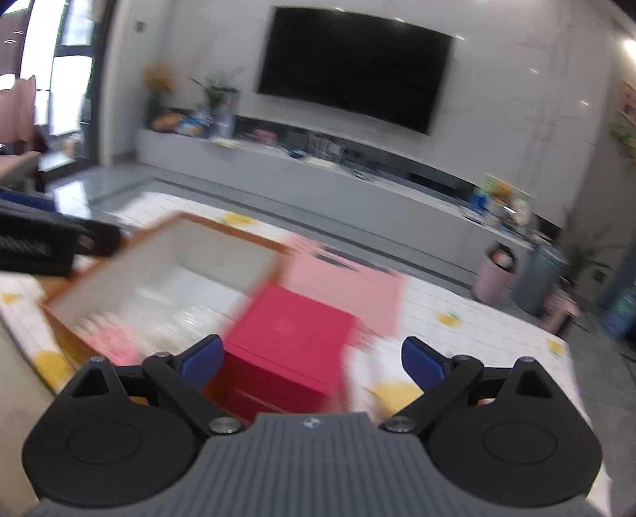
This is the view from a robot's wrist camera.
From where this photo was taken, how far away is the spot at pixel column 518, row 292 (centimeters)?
152.0 cm.
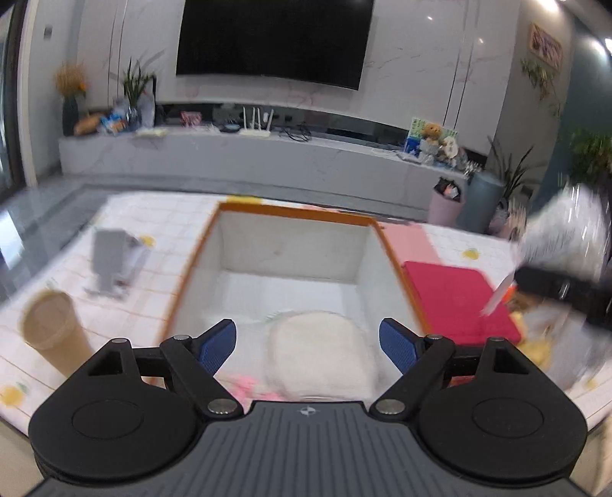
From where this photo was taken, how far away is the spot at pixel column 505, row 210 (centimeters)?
173.7 cm.
